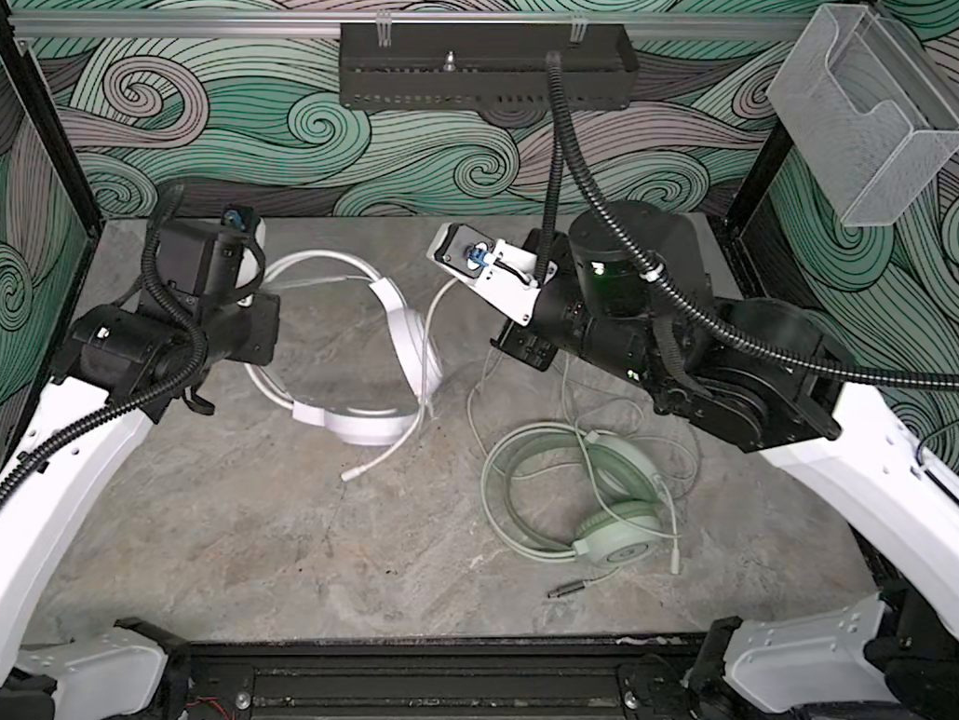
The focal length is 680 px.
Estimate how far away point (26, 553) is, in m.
0.404
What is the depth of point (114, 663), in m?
0.571
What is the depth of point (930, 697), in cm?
43.3
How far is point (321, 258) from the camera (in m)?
0.714
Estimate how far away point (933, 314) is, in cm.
84.9
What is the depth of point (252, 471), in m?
0.934
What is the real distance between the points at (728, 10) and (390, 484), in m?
0.837
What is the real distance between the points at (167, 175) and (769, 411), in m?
1.053
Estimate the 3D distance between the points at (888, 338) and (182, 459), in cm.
98.5
